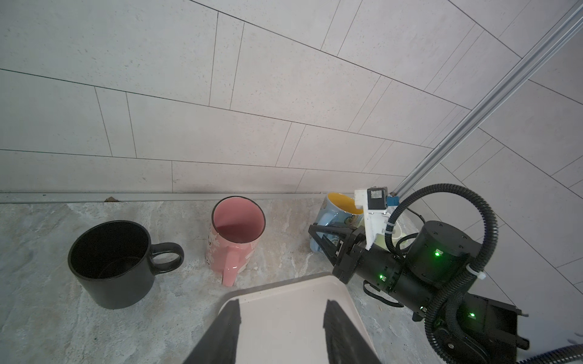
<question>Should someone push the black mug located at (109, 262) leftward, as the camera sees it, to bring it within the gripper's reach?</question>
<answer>no</answer>
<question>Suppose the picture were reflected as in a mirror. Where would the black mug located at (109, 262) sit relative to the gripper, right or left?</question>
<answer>right</answer>
